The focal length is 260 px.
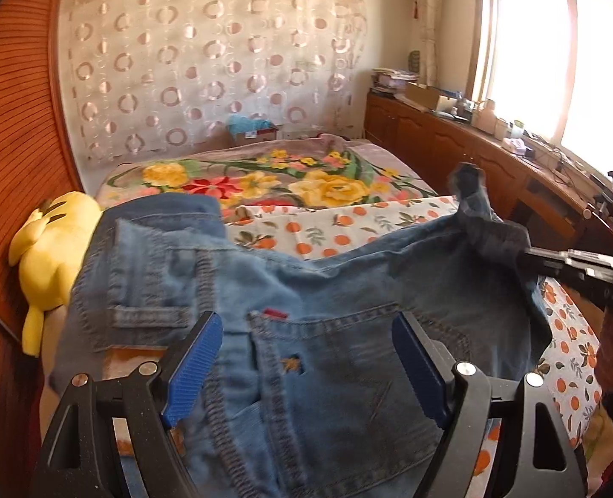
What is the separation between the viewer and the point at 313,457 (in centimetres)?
12.9

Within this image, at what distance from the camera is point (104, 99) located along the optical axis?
114.3cm

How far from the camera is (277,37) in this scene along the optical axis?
1353 millimetres

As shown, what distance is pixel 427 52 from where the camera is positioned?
55.57 inches

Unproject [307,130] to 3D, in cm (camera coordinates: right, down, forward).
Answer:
(0.6, -91.0, 188.5)

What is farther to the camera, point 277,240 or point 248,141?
point 248,141

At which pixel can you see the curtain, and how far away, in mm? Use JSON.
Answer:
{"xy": [211, 61], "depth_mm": 1322}

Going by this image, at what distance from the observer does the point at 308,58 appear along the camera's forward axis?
4.975 feet

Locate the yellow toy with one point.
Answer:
(53, 256)

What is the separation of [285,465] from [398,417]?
8.2 centimetres

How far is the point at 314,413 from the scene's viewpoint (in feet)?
0.491

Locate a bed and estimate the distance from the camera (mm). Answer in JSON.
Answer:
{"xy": [312, 227], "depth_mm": 340}

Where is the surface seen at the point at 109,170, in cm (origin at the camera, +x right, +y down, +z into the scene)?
(-145.4, -57.8, 147.0)

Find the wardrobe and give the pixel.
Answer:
(15,133)

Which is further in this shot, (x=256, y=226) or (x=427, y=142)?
(x=427, y=142)

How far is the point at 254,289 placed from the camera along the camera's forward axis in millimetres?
186

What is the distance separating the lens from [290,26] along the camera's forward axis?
4.329 ft

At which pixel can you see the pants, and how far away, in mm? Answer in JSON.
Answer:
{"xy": [312, 286], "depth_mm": 235}

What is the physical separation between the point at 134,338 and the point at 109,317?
0.023m

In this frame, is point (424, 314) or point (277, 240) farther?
point (277, 240)

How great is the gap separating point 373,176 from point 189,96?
1337 millimetres

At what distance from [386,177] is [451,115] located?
2.813ft
